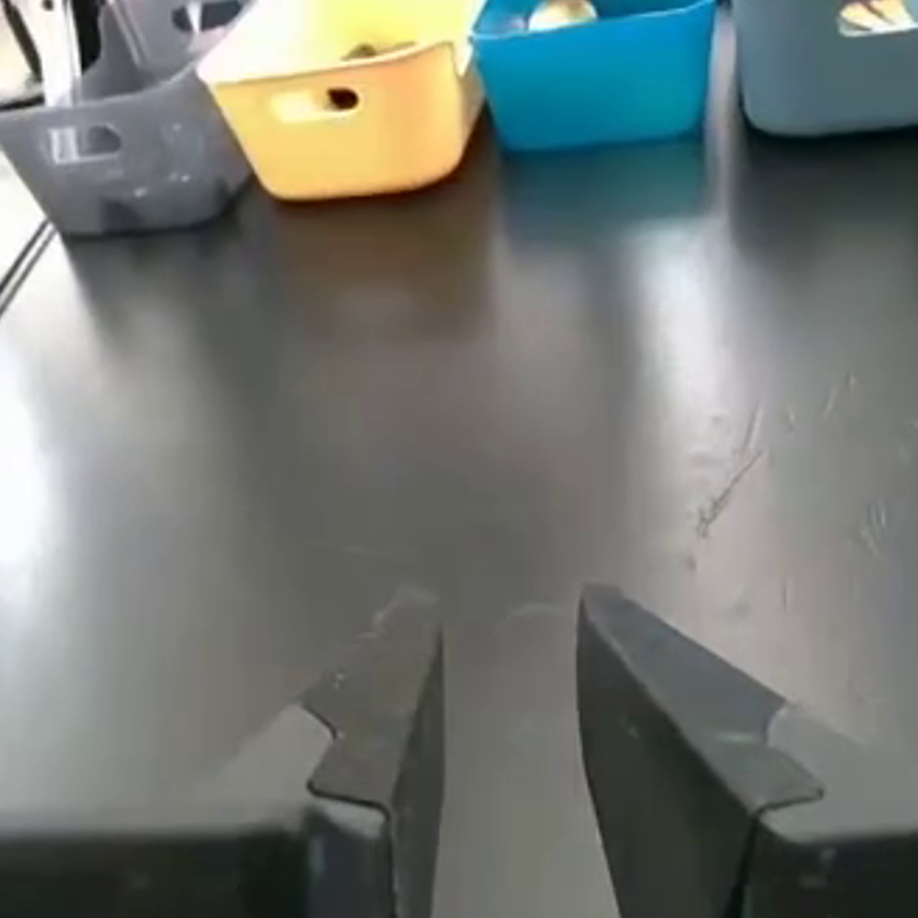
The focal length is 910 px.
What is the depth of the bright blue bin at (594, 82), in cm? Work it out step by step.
Real span ≈ 11.5 cm
Edge pixels: (482, 72), (709, 72)
Span in the image = 709 - 482 = 227 px
Depth = focal length * real span / span in the image = 910 * 11.5 / 227 = 46.1 cm
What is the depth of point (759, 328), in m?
0.355
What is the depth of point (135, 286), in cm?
49.6
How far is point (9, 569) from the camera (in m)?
0.351
